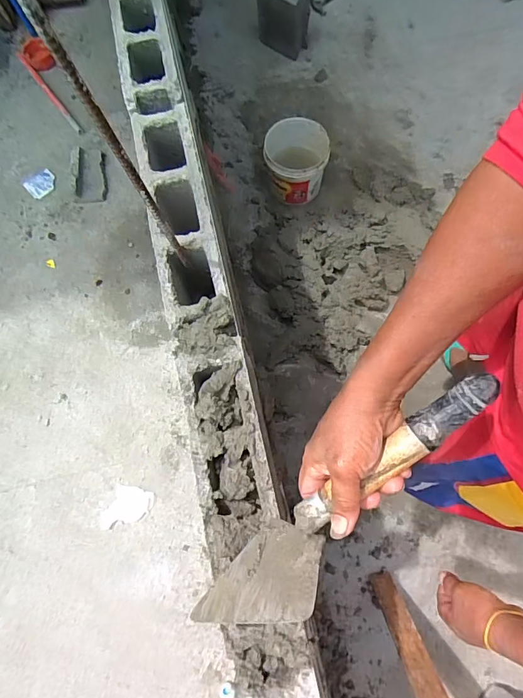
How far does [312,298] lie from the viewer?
1.25 m

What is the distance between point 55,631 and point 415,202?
5.299 feet

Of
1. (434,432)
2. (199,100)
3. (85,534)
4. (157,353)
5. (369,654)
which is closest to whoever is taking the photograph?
(434,432)

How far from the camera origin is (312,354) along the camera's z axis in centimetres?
129.2

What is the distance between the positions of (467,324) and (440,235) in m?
0.07

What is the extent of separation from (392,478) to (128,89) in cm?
75.1

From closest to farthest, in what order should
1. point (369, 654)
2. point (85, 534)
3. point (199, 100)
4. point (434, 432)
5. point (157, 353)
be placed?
point (434, 432) → point (369, 654) → point (85, 534) → point (157, 353) → point (199, 100)

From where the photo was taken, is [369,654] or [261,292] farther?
[261,292]

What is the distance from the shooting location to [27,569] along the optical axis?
116.8 centimetres

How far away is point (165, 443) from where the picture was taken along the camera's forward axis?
126.0 centimetres

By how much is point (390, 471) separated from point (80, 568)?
3.628 feet

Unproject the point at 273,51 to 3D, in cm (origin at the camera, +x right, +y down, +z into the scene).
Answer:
(5.1, -120.5, 171.7)

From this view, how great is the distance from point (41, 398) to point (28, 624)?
1.970 feet

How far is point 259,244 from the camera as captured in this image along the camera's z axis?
4.556 feet

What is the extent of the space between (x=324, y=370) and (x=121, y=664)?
943 millimetres

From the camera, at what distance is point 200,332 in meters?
0.59

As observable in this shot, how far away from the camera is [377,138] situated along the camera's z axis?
155.3 cm

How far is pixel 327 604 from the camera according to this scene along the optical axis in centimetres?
109.4

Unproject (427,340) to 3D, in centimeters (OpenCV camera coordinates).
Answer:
(13.2, -0.7, 32.8)

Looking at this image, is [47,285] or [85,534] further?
[47,285]

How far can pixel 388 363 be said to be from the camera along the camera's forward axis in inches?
13.30

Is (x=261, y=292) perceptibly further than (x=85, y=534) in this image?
Yes

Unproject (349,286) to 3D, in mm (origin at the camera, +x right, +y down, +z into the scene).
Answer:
(276, -194, 1295)
